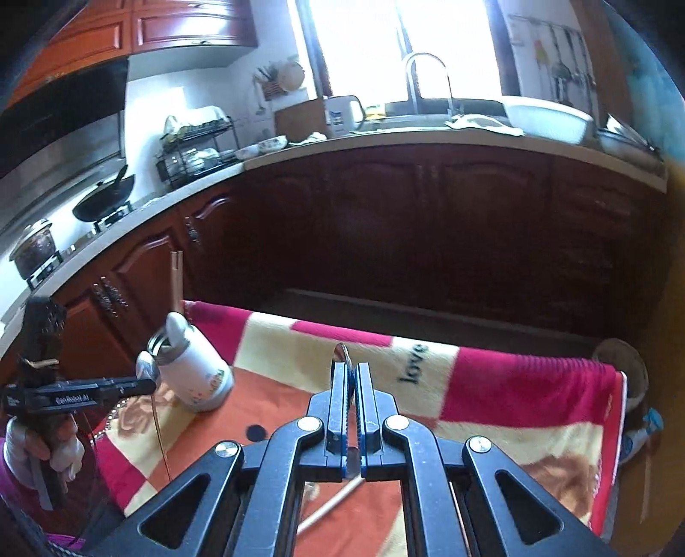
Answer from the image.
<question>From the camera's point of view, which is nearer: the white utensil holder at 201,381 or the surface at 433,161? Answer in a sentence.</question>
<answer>Weighing the white utensil holder at 201,381 against the surface at 433,161 for camera distance, the nearer is the white utensil holder at 201,381.</answer>
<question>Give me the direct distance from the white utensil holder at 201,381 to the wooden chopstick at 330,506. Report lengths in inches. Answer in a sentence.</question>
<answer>From the white utensil holder at 201,381 to the wooden chopstick at 330,506 it is 9.8 inches.</answer>
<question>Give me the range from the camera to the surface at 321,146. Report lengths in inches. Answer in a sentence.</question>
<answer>Relative to the camera, the surface at 321,146 sits at a depth of 33.2 inches.</answer>
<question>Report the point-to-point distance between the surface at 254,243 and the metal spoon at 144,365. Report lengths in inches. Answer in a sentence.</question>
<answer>A string stretched from the surface at 254,243 to the metal spoon at 144,365 would measure 44.3 inches.</answer>
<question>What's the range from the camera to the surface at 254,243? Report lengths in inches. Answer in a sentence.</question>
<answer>The camera sees the surface at 254,243 at a depth of 49.0 inches.</answer>
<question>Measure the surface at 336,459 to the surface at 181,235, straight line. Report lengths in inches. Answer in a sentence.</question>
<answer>The surface at 181,235 lies at a distance from the surface at 336,459 of about 42.0 inches.</answer>
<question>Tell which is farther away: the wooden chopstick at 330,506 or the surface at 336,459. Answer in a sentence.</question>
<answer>Ranking the wooden chopstick at 330,506 and the surface at 336,459 by depth, the farther comes out as the wooden chopstick at 330,506.</answer>
